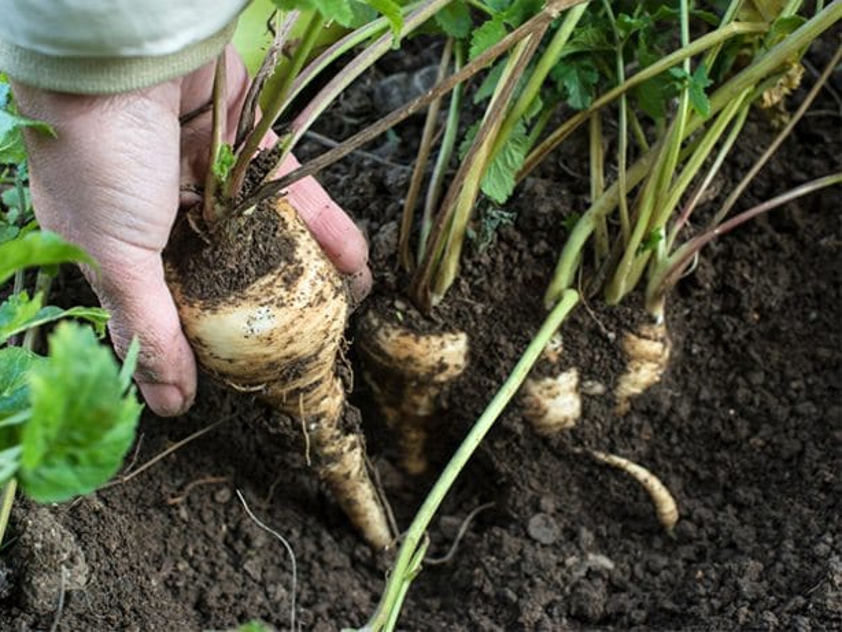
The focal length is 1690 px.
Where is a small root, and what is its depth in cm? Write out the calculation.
Location: (642, 363)
Edges: (619, 416), (660, 322)
Apparent size = sqrt((660 - 619)^2 + (416 - 322)^2) = 103 px
True size: about 4.8 cm
Depth = focal length * true size / apparent size = 1690 * 4.8 / 103 = 78.8 cm
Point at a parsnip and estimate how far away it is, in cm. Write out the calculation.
Location: (290, 358)
Edges: (185, 224), (383, 547)
Apparent size = sqrt((383 - 185)^2 + (547 - 224)^2) = 379 px
True size: about 16.4 cm
Depth = focal length * true size / apparent size = 1690 * 16.4 / 379 = 73.1 cm
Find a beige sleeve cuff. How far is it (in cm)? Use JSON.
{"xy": [96, 66], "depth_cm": 61.6}
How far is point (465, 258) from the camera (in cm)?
80.1
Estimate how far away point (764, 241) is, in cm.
82.4
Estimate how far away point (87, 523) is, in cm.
72.9
